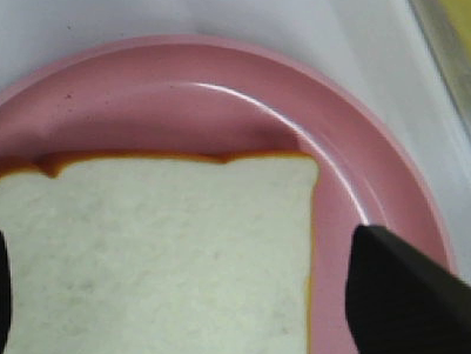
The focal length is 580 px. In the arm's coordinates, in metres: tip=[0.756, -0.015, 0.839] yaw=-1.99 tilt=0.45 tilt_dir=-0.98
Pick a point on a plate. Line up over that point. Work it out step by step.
Plate: at (183, 94)
Spot straight below the gripper: (113, 210)
Offset right in the picture ~ 0.030 m
Offset up in the picture ~ 0.042 m
Picture right, in the arm's axes = (cos(yaw), sin(yaw)) = (cos(-1.99), sin(-1.99)) = (-0.407, -0.913)
Picture up, in the arm's axes = (-sin(yaw), cos(yaw)) = (0.913, -0.407)
Move = offset right * picture right + offset up * picture up = 0.030 * (-0.407, -0.913) + 0.042 * (0.913, -0.407) = (0.026, -0.044) m
Target = tip + move = (0.756, -0.015) + (0.026, -0.044) = (0.782, -0.059) m
Distance to move = sqrt(0.026**2 + (-0.044)**2) = 0.051 m
Lined up before moving (within 0.02 m)? 0.051 >= 0.02, so no
